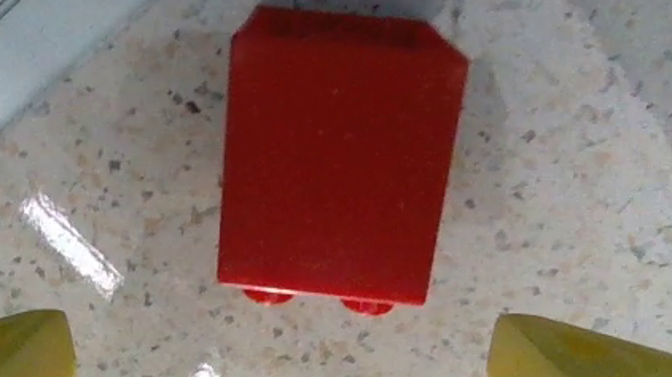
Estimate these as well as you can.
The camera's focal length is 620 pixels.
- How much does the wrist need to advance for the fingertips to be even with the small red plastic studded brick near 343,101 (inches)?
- about 0.6 inches
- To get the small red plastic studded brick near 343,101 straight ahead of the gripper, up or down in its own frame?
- up
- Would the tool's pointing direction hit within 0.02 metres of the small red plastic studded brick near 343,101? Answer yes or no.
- no
